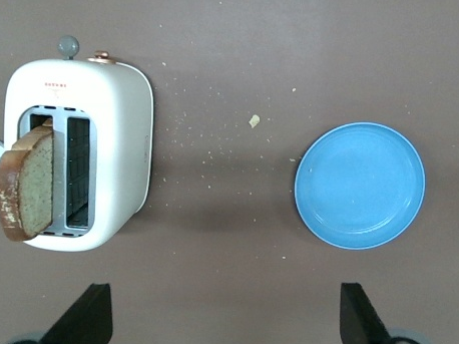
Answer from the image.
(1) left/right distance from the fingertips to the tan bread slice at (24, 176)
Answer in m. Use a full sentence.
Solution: Measured sideways from the fingers, the position of the tan bread slice at (24, 176) is 0.21 m left.
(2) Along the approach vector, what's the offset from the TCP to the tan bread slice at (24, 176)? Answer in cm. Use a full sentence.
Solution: The remaining forward travel before the fingers are even with the tan bread slice at (24, 176) is 21 cm.
